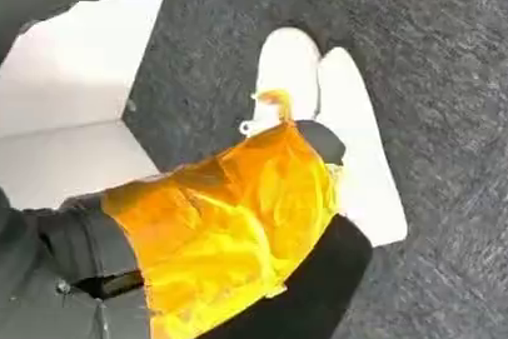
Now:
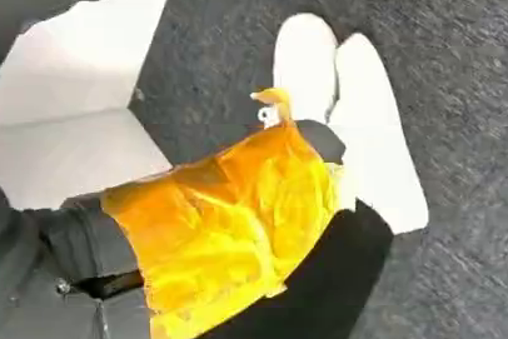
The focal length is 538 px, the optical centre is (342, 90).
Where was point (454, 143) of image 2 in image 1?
[434, 156]
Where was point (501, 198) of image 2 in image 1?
[479, 211]
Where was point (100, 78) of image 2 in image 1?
[93, 89]
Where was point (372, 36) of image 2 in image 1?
[354, 50]
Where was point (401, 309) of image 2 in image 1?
[383, 322]
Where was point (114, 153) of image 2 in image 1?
[105, 164]
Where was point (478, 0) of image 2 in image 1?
[456, 14]
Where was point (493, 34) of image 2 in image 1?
[471, 48]
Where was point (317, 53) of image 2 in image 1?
[301, 65]
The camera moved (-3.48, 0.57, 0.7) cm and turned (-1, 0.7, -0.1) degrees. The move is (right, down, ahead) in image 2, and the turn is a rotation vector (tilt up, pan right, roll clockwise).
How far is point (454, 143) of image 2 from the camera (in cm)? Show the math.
Same point in image 1: (434, 156)
Lens distortion: small
With the camera's turn undone = (434, 156) rotated by (1, -0.7, 0.1) degrees = (427, 147)
Parallax in x = 427 - 454 = -27 px
Pixels from centre = 427 - 342 = 85 px
Depth = (focal length · move right - pixels from centre · move ahead) / parallax = (538 · (-3.48) - 85 · 0.7) / (-27) = (-1872.24 - 59.5) / (-27) = -1931.74 / (-27) = 71.5 cm
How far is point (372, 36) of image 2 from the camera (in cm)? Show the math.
Same point in image 1: (354, 50)
Lens distortion: small
With the camera's turn undone = (354, 50) rotated by (1, -0.7, 0.1) degrees = (348, 41)
Parallax in x = 348 - 372 = -24 px
Pixels from centre = 348 - 342 = 6 px
Depth = (focal length · move right - pixels from centre · move ahead) / parallax = (538 · (-3.48) - 6 · 0.7) / (-24) = (-1872.24 - 4.2) / (-24) = -1876.44 / (-24) = 78.2 cm
